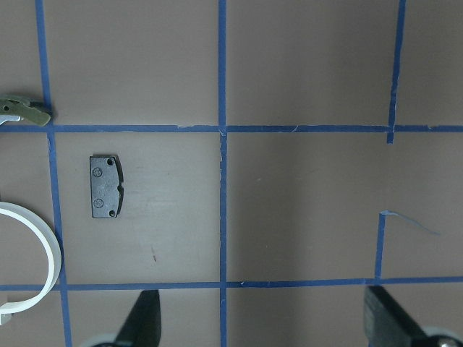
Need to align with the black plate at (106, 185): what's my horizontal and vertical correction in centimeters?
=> Left 19.4 cm, up 0.7 cm
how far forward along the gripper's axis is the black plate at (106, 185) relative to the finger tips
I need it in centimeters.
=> Approximately 31.5 cm
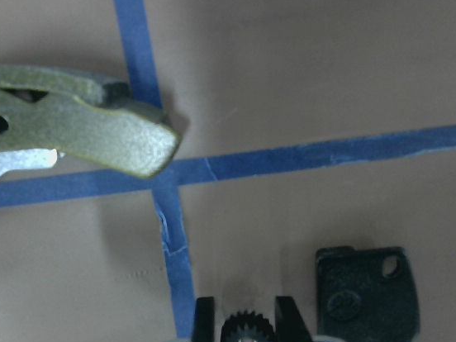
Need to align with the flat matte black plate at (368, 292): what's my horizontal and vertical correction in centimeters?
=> Right 4.9 cm, up 1.5 cm
